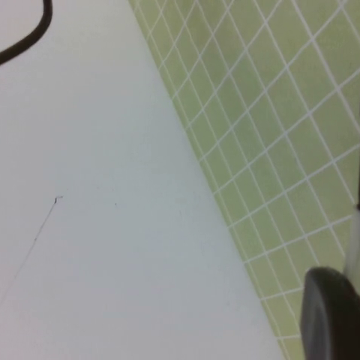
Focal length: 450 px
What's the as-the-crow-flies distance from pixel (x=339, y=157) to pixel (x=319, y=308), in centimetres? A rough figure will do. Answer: About 31 centimetres.
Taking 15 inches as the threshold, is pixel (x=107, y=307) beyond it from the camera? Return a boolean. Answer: True
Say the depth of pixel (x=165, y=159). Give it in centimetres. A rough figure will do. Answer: About 59 centimetres.
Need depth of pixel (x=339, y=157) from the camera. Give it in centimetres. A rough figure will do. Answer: About 38 centimetres.
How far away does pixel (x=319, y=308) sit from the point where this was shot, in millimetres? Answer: About 91 millimetres.
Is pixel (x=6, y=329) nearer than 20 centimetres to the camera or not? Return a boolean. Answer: False
